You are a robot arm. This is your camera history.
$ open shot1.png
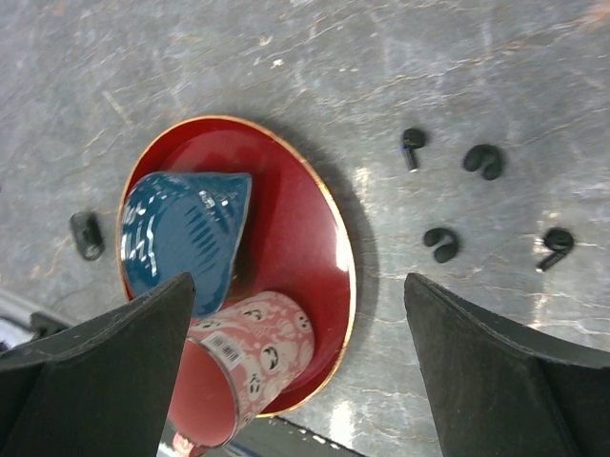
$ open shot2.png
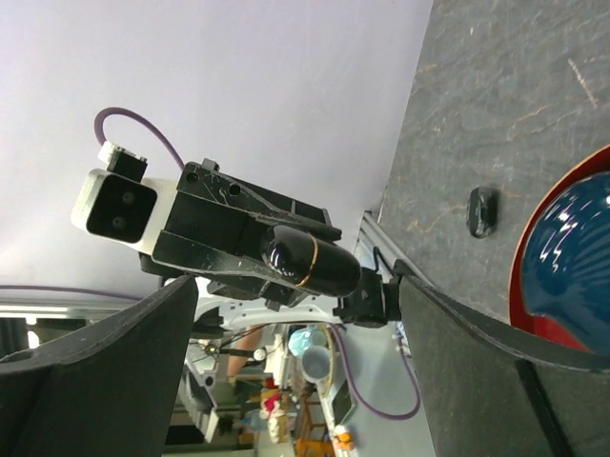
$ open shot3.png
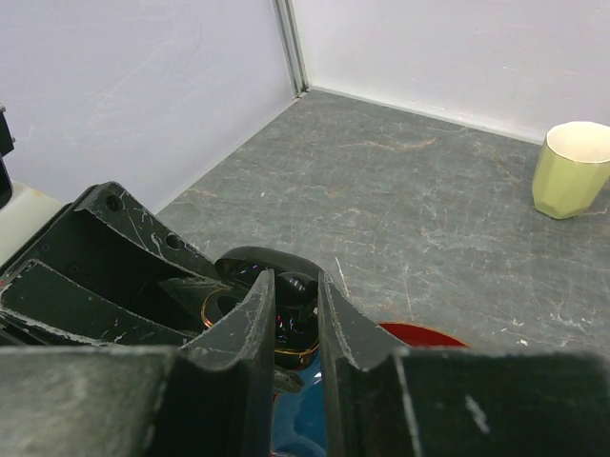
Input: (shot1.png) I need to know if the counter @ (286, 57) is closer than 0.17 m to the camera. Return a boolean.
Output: False
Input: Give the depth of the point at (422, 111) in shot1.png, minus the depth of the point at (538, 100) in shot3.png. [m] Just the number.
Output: -0.328
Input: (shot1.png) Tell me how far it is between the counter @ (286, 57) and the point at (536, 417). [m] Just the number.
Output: 0.325
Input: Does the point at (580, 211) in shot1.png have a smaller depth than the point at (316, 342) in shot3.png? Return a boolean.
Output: False
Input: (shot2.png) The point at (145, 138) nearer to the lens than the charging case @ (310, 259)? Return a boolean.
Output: False
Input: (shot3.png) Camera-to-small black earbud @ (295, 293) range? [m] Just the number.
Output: 0.145
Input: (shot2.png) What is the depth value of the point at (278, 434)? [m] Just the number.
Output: 4.067
